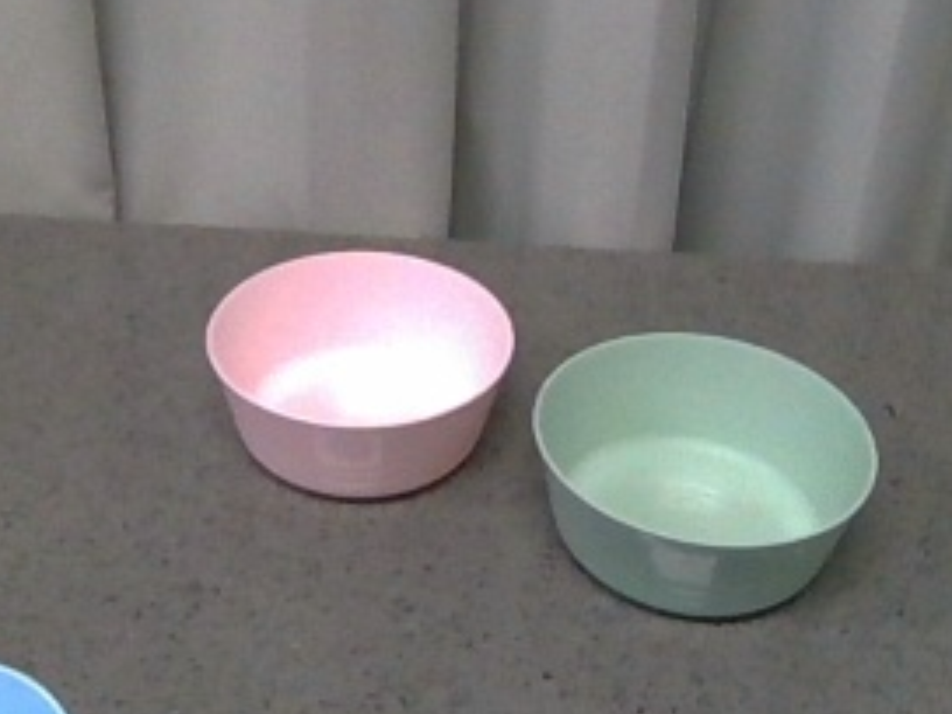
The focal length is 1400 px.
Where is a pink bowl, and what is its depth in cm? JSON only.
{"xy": [358, 358], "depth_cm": 59.7}
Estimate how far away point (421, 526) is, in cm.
51.4
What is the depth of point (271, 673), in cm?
45.4
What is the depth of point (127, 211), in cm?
73.6
